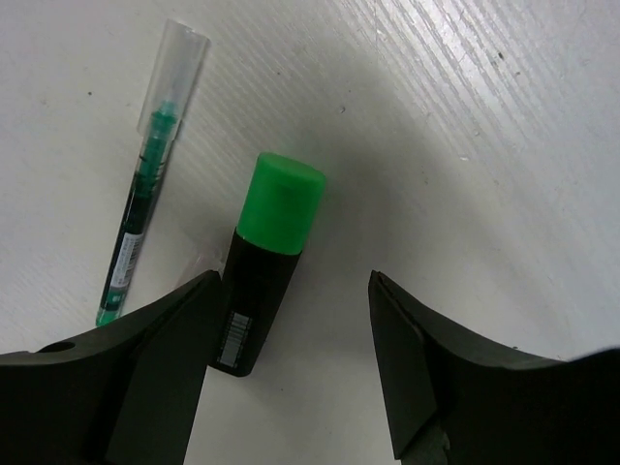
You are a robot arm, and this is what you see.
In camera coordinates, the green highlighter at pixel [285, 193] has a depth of 135 mm.
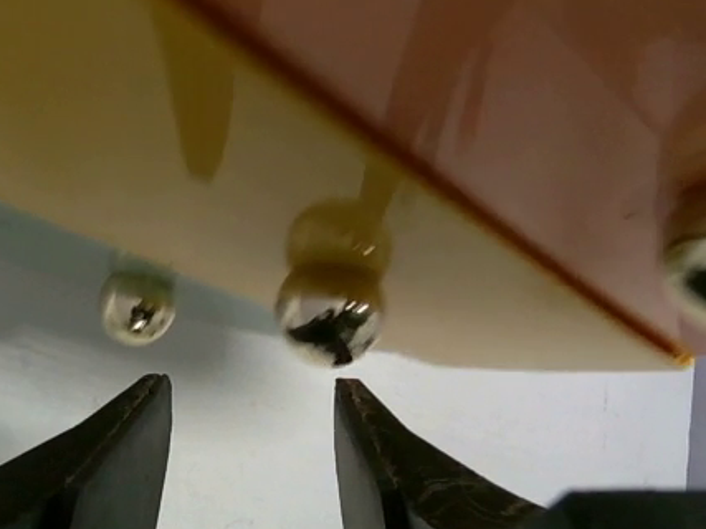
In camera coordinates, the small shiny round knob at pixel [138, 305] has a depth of 190 mm.
